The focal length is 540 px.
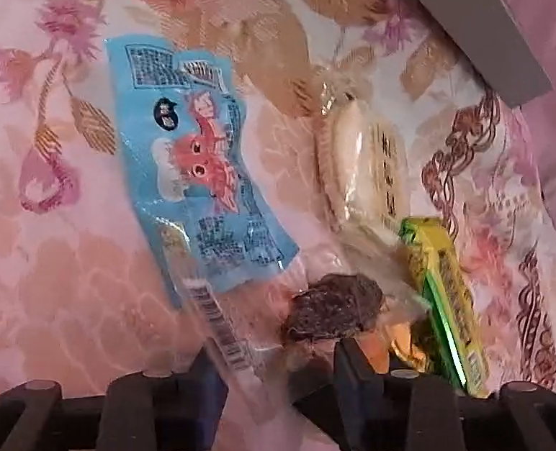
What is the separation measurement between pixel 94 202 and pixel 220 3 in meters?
0.11

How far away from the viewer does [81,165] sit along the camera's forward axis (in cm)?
14.9

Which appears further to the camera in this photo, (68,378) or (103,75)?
(103,75)

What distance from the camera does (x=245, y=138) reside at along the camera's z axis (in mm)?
210

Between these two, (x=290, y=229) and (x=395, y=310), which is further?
(x=395, y=310)

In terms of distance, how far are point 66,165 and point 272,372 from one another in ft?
0.31

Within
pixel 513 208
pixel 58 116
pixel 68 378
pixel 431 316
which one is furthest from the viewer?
pixel 513 208

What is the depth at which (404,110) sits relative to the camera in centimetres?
30.5

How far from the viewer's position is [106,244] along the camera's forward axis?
5.83 inches

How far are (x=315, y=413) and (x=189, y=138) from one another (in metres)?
0.10

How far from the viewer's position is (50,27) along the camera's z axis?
0.499 feet

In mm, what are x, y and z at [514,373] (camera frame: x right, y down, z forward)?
(182, 114, 376)

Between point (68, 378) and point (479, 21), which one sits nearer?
point (68, 378)

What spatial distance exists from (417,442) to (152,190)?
110 mm

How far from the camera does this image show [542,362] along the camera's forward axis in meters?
0.43

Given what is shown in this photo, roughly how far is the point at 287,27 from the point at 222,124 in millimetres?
82

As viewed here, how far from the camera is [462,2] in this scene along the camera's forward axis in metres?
0.24

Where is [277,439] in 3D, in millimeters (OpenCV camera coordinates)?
(0, 71, 170)

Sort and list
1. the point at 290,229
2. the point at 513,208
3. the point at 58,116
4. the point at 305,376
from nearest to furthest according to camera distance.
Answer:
the point at 58,116
the point at 305,376
the point at 290,229
the point at 513,208

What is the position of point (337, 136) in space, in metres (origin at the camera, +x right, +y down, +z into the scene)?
(0.026, -0.039, 0.232)

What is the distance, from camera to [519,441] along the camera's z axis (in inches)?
3.06

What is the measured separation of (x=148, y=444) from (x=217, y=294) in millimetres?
87

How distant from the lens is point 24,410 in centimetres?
8.3
